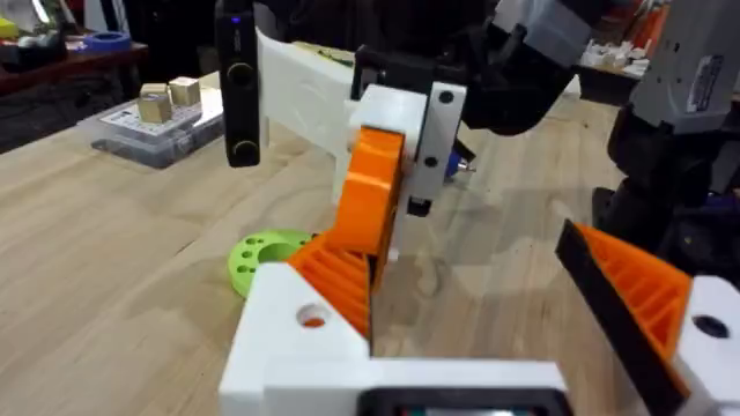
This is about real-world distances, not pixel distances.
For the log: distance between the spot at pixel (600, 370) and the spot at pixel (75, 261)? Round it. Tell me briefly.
About 47 cm, straight-line.
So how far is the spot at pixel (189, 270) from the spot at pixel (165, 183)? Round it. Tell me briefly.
Around 16 cm, point to point.
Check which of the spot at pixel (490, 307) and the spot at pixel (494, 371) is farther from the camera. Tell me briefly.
Probably the spot at pixel (490, 307).
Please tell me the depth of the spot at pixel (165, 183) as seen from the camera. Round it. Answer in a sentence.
I'd estimate 50 cm.
